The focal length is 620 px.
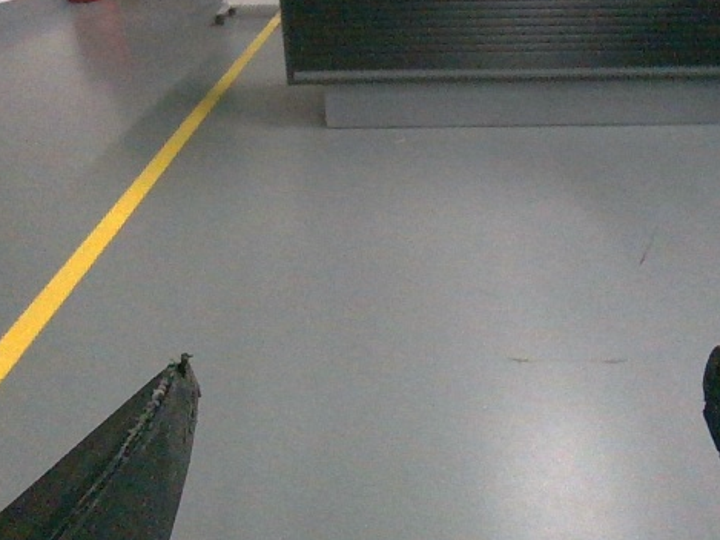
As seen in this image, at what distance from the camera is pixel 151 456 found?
0.085m

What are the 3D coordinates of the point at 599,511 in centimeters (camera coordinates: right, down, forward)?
(28.2, 28.6, 72.2)

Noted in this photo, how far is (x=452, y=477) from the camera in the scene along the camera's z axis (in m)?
0.775

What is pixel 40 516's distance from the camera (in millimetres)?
71

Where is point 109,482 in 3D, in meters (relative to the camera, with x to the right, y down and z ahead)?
(-0.030, 0.026, 0.077)

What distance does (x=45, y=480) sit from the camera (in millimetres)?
77

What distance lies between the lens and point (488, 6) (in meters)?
1.630

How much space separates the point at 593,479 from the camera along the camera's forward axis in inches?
29.81

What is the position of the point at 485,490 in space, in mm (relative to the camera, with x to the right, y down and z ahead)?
(155, 271, 760)

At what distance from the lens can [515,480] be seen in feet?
2.517

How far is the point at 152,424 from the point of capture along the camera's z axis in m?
0.085

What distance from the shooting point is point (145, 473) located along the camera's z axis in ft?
0.275
